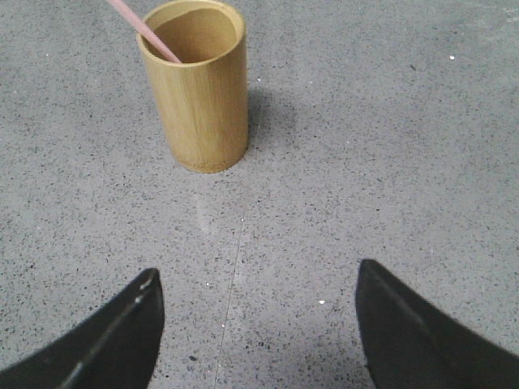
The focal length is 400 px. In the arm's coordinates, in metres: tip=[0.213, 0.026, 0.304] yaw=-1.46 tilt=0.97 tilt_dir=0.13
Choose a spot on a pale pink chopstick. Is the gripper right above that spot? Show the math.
Pale pink chopstick: at (144, 28)
Spot straight below the gripper: below the picture
Gap right in the picture ≈ -0.083 m
Gap up in the picture ≈ 0.218 m
Picture right, in the arm's axes = (cos(yaw), sin(yaw)) = (cos(-1.46), sin(-1.46)) = (0.111, -0.994)
Picture up, in the arm's axes = (-sin(yaw), cos(yaw)) = (0.994, 0.111)
Move = gap right × picture right + gap up × picture up = -0.083 × (0.111, -0.994) + 0.218 × (0.994, 0.111) = (0.207, 0.107) m
New position = tip + move = (0.213, 0.026) + (0.207, 0.107) = (0.420, 0.133) m
Length of the move = √(0.207² + 0.107²) = 0.233 m
Lined up (within 0.02 m)? 0.233 ≥ 0.02, so no
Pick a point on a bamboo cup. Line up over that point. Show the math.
Bamboo cup: at (200, 92)
Spot straight below the gripper: below the picture
Gap right in the picture ≈ -0.048 m
Gap up in the picture ≈ 0.187 m
Picture right, in the arm's axes = (cos(yaw), sin(yaw)) = (cos(-1.46), sin(-1.46)) = (0.111, -0.994)
Picture up, in the arm's axes = (-sin(yaw), cos(yaw)) = (0.994, 0.111)
Move = gap right × picture right + gap up × picture up = -0.048 × (0.111, -0.994) + 0.187 × (0.994, 0.111) = (0.181, 0.068) m
New position = tip + move = (0.213, 0.026) + (0.181, 0.068) = (0.394, 0.094) m
Length of the move = √(0.181² + 0.068²) = 0.193 m
Lined up before the move (within 0.02 m)? 0.193 ≥ 0.02, so no
